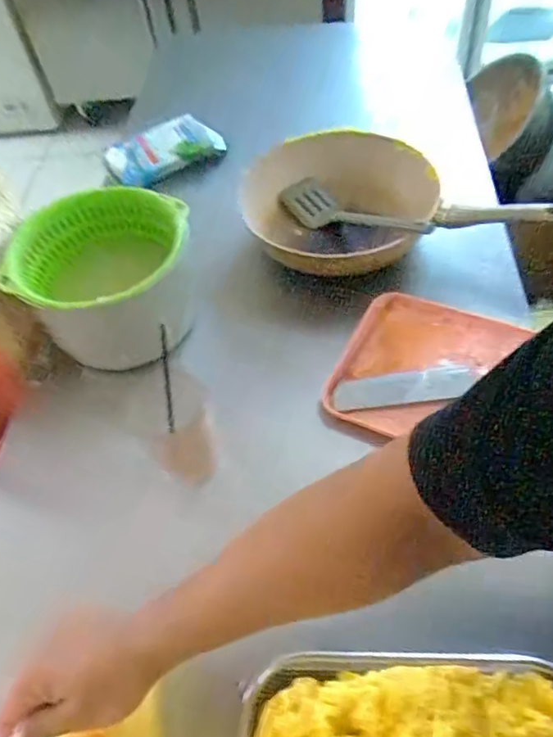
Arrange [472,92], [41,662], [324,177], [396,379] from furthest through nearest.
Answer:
[472,92], [324,177], [41,662], [396,379]

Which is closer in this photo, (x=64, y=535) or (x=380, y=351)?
(x=380, y=351)

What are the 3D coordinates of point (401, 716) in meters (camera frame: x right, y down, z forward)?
(0.100, 0.277, 0.439)

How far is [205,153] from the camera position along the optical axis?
1.028m

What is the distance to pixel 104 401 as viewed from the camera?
0.789m

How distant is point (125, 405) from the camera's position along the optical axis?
792mm

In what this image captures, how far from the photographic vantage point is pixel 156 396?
2.579 feet

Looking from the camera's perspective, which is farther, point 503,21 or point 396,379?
point 503,21

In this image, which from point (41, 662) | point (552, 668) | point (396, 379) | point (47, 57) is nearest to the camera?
point (552, 668)

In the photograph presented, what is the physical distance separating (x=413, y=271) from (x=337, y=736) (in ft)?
1.864

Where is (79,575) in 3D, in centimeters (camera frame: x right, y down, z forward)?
(-28.4, 30.0, 81.2)

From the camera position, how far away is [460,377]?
27.00 inches

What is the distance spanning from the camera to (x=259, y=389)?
0.831m

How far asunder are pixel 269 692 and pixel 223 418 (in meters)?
0.403

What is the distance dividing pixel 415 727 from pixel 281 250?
56.6 centimetres

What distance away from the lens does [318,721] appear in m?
0.441

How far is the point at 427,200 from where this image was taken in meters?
0.925

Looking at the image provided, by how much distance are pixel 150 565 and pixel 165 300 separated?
0.400 m

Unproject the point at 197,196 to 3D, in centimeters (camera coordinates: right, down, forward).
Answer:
(-16.0, -35.1, 113.5)

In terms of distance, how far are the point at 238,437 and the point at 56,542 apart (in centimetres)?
30.0

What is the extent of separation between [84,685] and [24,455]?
46.4 centimetres

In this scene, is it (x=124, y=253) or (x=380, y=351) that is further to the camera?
(x=124, y=253)

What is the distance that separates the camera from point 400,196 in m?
0.924
